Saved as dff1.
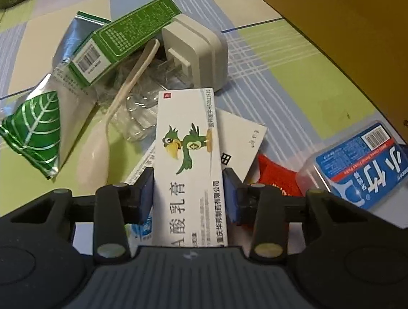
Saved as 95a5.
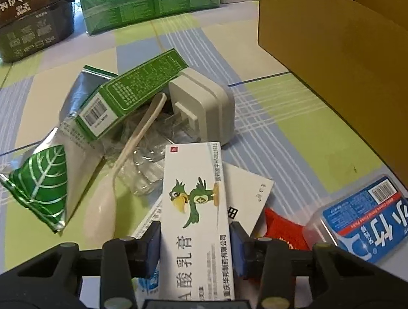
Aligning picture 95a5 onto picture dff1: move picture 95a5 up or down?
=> Up.
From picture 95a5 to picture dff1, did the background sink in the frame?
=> No.
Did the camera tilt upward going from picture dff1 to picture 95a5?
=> Yes.
